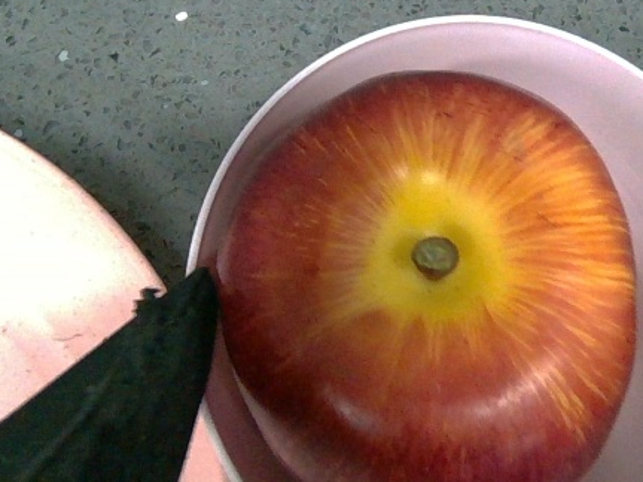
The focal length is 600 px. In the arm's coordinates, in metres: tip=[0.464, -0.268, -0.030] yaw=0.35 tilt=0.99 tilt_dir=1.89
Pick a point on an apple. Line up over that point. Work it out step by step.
Apple: at (426, 275)
Spot straight below the gripper: (453, 288)
Gap right in the picture ≈ -0.006 m
Gap up in the picture ≈ -0.002 m
Picture right, in the arm's axes = (cos(yaw), sin(yaw)) = (cos(0.35), sin(0.35)) = (0.939, 0.343)
Picture up, in the arm's axes = (-sin(yaw), cos(yaw)) = (-0.343, 0.939)
Move = gap right × picture right + gap up × picture up = -0.006 × (0.939, 0.343) + (-0.002) × (-0.343, 0.939) = (-0.005, -0.004) m
Target = tip + move = (0.464, -0.268) + (-0.005, -0.004) = (0.459, -0.272) m
Distance to move = √((-0.005)² + (-0.004)²) = 0.006 m
Lined up before moving (within 0.02 m)? 0.006 < 0.02, so yes
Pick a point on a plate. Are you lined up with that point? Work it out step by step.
Plate: at (32, 275)
Spot straight below the gripper: (453, 288)
Gap right in the picture ≈ -0.093 m
Gap up in the picture ≈ 0.011 m
Picture right, in the arm's axes = (cos(yaw), sin(yaw)) = (cos(0.35), sin(0.35)) = (0.939, 0.343)
Picture up, in the arm's axes = (-sin(yaw), cos(yaw)) = (-0.343, 0.939)
Move = gap right × picture right + gap up × picture up = -0.093 × (0.939, 0.343) + 0.011 × (-0.343, 0.939) = (-0.091, -0.022) m
Target = tip + move = (0.464, -0.268) + (-0.091, -0.022) = (0.373, -0.290) m
Distance to move = √((-0.091)² + (-0.022)²) = 0.094 m
Lined up (within 0.02 m)? 0.094 ≥ 0.02, so no
